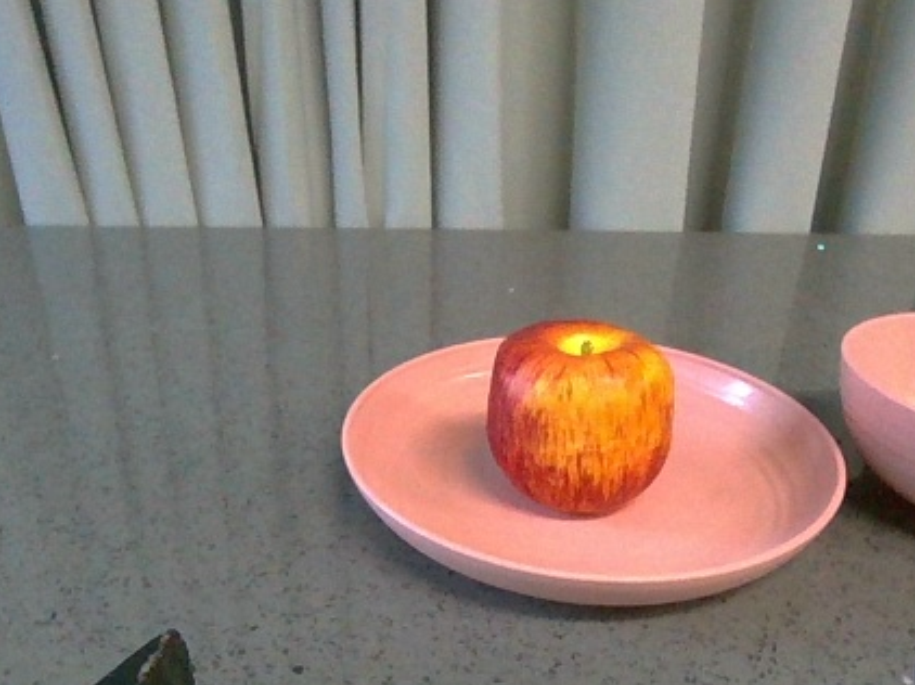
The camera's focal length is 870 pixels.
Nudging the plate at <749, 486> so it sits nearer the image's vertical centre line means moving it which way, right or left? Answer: Left
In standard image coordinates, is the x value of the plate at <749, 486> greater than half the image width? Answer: Yes
